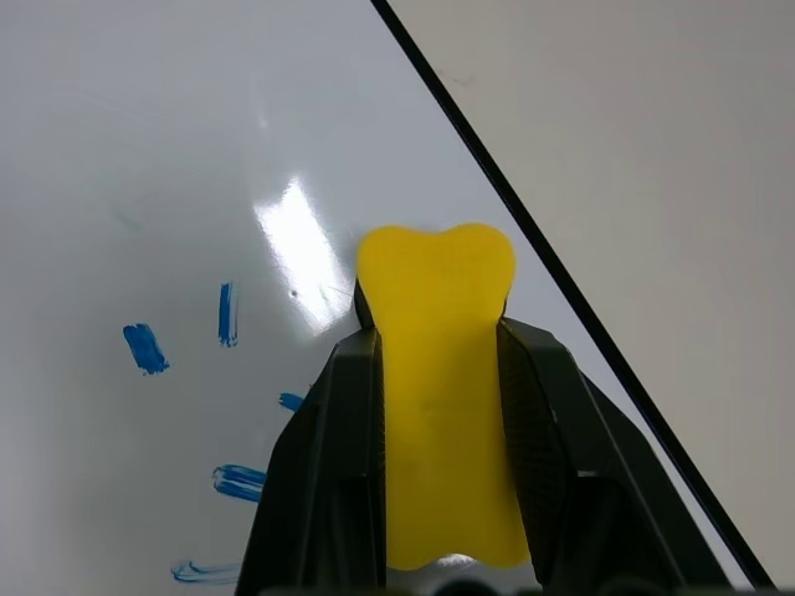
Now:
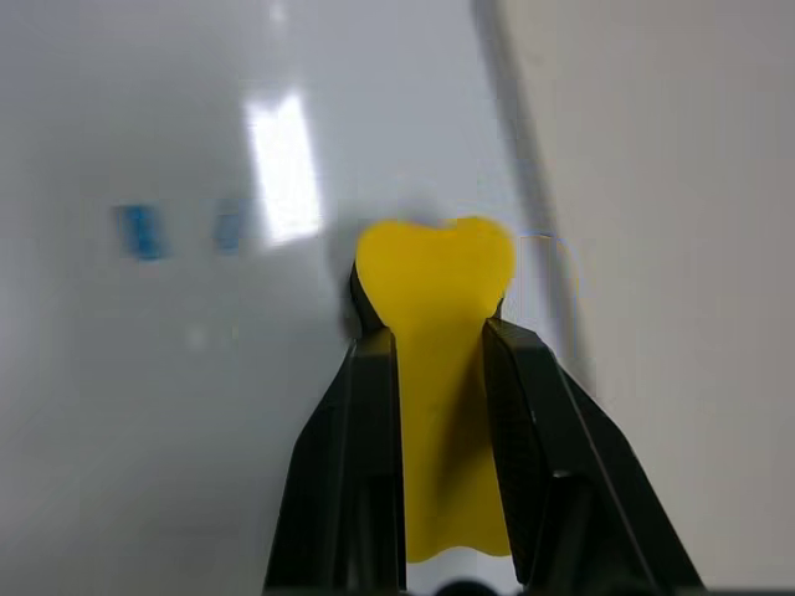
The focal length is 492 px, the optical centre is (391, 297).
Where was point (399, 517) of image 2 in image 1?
on the gripper
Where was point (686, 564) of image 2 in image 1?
on the gripper
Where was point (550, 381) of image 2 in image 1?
on the gripper
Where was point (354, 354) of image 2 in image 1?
on the gripper
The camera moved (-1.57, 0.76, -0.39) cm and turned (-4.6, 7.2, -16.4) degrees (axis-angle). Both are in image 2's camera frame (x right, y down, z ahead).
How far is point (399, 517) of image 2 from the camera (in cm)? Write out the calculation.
Match in image 1: it moves with the camera, so can't triangulate
Depth by eye: about 6.4 cm
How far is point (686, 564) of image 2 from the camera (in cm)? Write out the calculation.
Match in image 1: it moves with the camera, so can't triangulate
Depth by eye: about 5.5 cm
